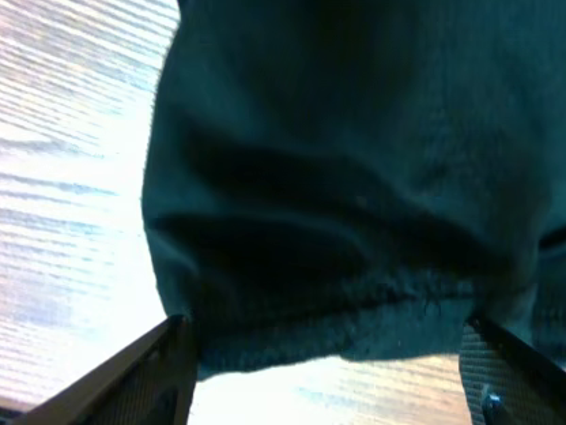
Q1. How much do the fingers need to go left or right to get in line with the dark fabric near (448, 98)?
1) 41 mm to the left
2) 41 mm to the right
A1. 2

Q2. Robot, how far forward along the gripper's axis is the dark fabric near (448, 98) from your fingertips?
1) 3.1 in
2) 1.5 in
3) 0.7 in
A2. 1

